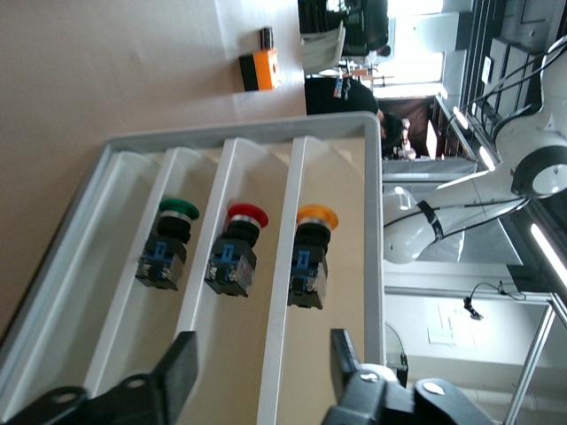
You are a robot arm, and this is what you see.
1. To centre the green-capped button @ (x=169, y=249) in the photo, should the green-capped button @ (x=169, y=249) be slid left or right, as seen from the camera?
Right.
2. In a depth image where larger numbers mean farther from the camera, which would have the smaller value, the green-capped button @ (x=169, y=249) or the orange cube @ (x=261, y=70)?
The green-capped button.
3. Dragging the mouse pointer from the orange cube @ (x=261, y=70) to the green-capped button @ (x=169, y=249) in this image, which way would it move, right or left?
Left.
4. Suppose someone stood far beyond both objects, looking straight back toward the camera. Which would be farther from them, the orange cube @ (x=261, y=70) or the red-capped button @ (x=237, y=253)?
The red-capped button.
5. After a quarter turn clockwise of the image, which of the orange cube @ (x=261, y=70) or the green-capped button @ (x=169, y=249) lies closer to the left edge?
The green-capped button.
